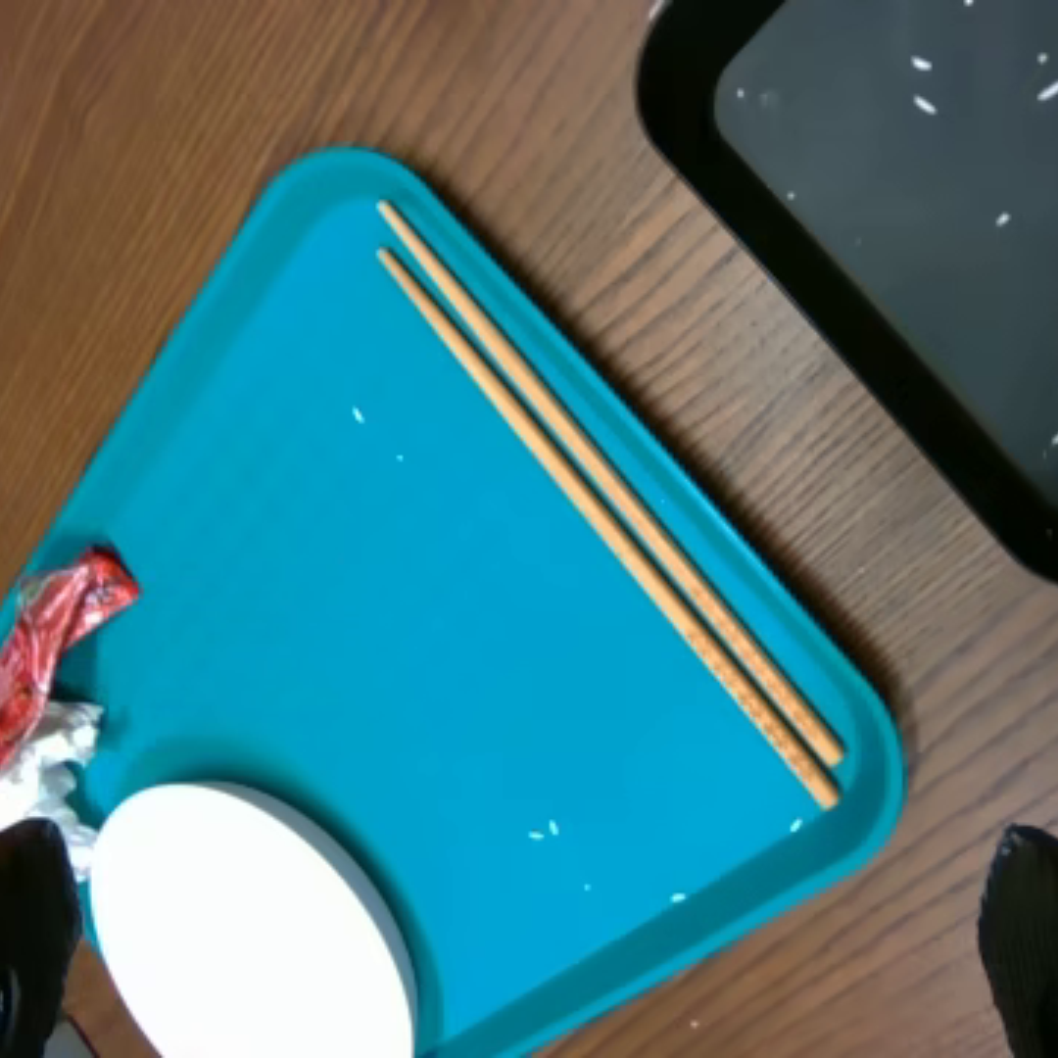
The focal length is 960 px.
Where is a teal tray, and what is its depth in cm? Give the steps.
Location: (392, 656)
Edge pixels: (147, 379), (682, 968)
Size in the image = √((682 - 147)² + (968 - 379)²) = 796 px
Actual size ≈ 30.8 cm
Distance = focal length · actual size / size in the image = 960 · 30.8 / 796 = 37.1 cm
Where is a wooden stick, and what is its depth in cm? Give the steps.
Location: (527, 383)
Edge pixels: (379, 205), (840, 762)
Size in the image = √((840 - 379)² + (762 - 205)²) = 723 px
Actual size ≈ 24.2 cm
Distance = focal length · actual size / size in the image = 960 · 24.2 / 723 = 32.1 cm
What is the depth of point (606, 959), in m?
0.372
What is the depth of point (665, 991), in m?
0.366
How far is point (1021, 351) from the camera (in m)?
0.261
